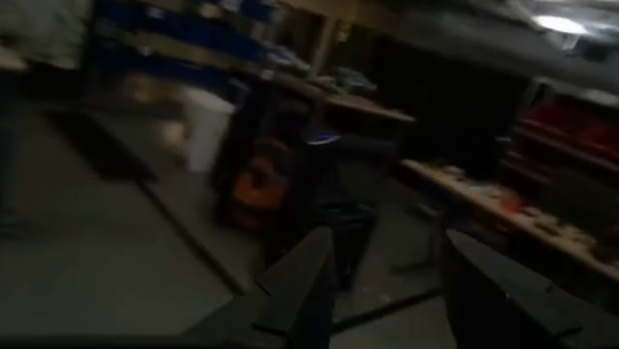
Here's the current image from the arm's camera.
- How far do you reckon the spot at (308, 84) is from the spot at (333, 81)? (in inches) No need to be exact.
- 17 in.
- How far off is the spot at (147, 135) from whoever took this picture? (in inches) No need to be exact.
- 166 in.
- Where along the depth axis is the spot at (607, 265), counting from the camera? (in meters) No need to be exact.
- 2.24 m.
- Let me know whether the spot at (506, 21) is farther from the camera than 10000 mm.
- No.
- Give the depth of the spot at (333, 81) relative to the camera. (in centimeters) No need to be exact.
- 407 cm.
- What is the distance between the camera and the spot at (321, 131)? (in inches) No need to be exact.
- 75 in.
